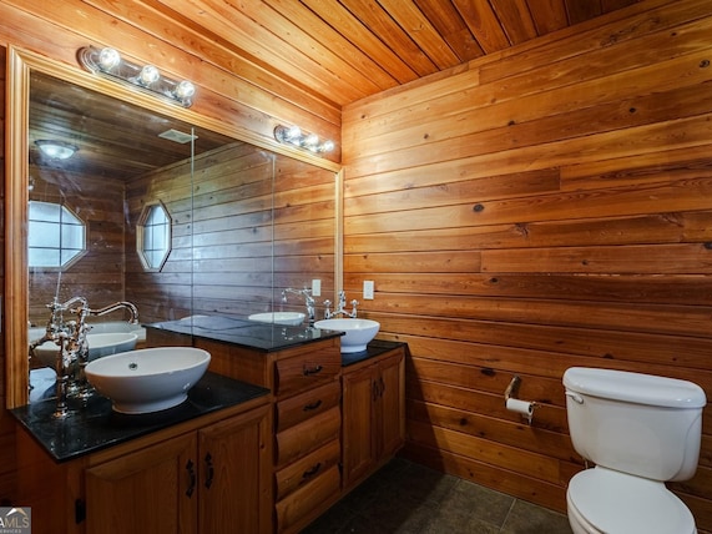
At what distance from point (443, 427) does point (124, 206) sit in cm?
211

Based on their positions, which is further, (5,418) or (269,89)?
(269,89)

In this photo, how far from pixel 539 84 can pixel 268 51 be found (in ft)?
4.78

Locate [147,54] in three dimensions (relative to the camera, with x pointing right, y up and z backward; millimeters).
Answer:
(-926, 944, -1654)

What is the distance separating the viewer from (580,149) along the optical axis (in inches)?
74.4

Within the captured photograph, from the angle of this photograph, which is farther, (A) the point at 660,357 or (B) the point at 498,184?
(B) the point at 498,184

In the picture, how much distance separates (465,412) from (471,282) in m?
0.77

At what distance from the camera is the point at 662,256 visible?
1.70m

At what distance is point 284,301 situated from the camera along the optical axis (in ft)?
7.88

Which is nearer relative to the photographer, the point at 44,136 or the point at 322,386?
the point at 44,136

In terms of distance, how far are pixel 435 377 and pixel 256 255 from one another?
1.33m

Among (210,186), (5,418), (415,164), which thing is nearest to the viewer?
(5,418)

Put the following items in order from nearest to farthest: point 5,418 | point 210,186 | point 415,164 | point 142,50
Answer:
point 5,418
point 142,50
point 210,186
point 415,164

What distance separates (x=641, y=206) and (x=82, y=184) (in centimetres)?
244

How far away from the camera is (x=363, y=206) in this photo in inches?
104

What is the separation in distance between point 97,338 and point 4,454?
18.7 inches

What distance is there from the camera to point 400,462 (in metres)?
2.43

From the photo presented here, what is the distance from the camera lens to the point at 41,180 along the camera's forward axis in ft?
4.51

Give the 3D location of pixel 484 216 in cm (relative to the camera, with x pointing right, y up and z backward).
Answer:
(73, 29, -215)

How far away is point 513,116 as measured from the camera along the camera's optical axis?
2070mm

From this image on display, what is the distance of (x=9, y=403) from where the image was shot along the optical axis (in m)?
1.27

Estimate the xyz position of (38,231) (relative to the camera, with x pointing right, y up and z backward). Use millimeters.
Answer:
(-1167, 130, -1359)

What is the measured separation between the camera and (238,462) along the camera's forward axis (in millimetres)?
1435
